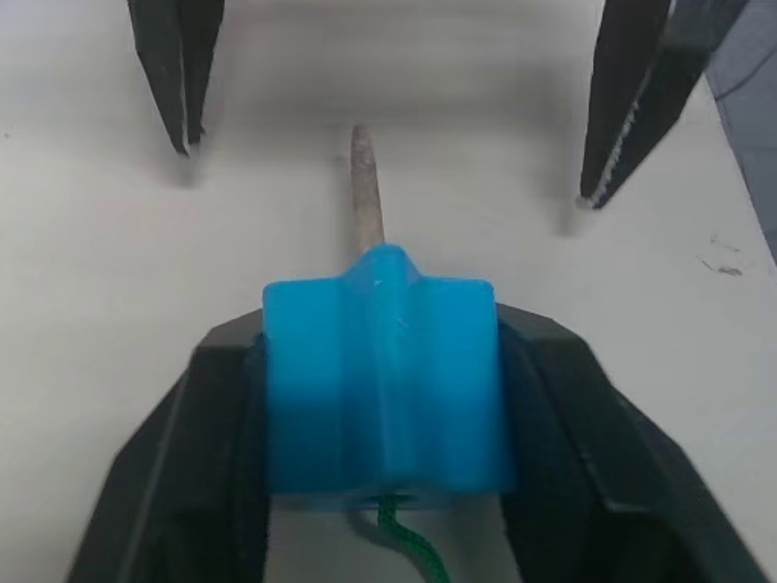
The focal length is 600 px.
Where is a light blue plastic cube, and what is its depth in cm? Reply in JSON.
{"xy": [383, 392], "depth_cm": 7.1}
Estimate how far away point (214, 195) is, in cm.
11.8
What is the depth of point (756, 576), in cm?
5.5
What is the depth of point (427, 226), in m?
0.115
